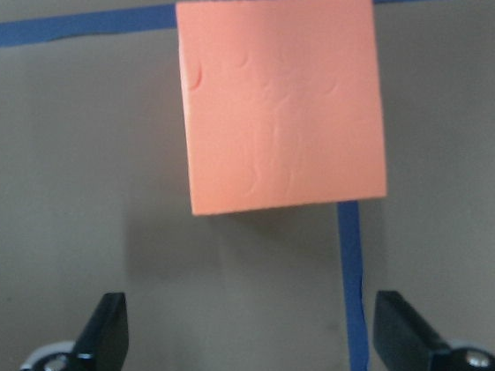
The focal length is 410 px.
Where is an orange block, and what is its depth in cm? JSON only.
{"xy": [281, 102], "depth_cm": 12.6}
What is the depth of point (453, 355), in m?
0.104
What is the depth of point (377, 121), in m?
0.128
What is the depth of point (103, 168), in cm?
18.1
